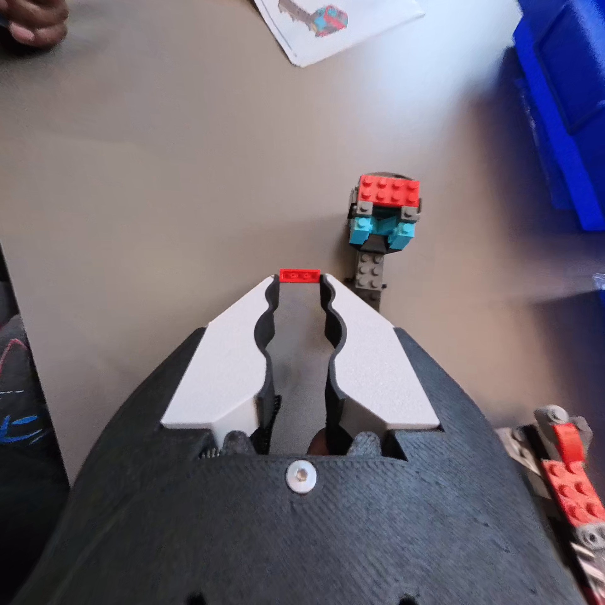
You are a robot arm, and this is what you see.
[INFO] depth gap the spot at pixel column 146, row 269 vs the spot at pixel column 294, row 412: 1 inch
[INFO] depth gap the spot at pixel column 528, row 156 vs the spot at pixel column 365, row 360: 4 inches
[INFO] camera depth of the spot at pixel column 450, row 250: 7 inches
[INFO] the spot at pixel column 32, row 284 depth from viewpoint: 7 inches
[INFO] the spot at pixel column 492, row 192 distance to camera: 7 inches
